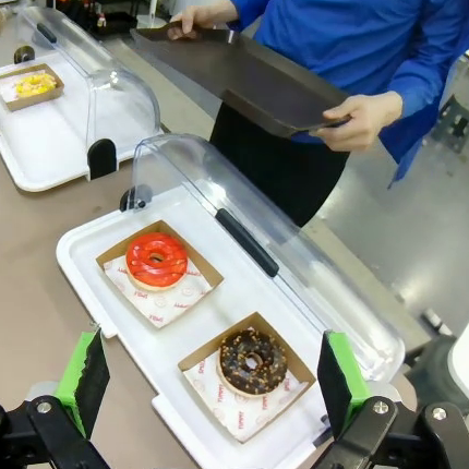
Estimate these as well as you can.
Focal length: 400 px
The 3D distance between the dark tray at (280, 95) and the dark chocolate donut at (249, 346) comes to 0.408 m.
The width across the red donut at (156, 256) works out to 0.086 m.
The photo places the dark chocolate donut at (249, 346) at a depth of 0.508 m.
